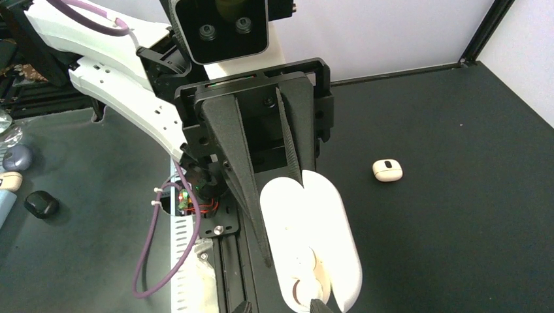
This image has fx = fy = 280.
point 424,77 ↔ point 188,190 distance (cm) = 66.5
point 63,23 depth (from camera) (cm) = 32.5
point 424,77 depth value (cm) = 73.9
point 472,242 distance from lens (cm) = 47.7
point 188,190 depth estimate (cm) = 43.2
